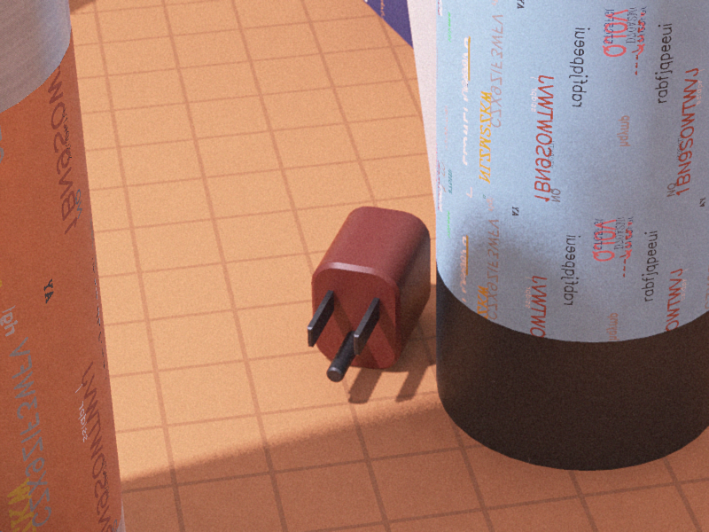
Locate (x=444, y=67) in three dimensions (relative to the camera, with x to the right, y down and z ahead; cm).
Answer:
(2.1, -4.7, 49.1)

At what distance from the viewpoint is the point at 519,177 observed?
1.584 ft

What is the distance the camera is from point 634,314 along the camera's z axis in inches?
19.63

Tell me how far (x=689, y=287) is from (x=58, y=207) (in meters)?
0.18

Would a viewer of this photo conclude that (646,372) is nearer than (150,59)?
Yes

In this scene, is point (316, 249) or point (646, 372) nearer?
point (646, 372)

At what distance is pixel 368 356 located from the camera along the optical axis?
0.56m

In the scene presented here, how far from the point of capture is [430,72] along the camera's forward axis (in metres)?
0.57

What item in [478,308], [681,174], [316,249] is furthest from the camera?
[316,249]

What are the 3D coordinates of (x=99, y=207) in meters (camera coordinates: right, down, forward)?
(-0.078, -0.018, 0.635)

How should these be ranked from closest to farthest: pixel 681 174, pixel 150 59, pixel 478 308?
pixel 681 174 → pixel 478 308 → pixel 150 59

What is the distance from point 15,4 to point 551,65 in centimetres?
14.5

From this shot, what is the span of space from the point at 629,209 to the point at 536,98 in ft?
0.12

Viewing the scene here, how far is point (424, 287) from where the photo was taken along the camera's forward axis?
1.875 ft

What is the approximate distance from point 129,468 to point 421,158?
17.2cm

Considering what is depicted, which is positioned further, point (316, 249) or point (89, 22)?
point (89, 22)

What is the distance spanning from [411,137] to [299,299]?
0.318 feet

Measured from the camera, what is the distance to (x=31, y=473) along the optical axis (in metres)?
0.41

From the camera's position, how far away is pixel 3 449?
399 millimetres

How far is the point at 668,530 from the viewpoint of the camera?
0.50 meters

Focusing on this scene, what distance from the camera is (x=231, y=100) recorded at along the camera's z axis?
68.9 cm

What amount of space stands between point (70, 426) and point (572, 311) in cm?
13.9

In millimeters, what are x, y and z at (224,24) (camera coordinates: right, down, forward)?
(-46, -86, 736)
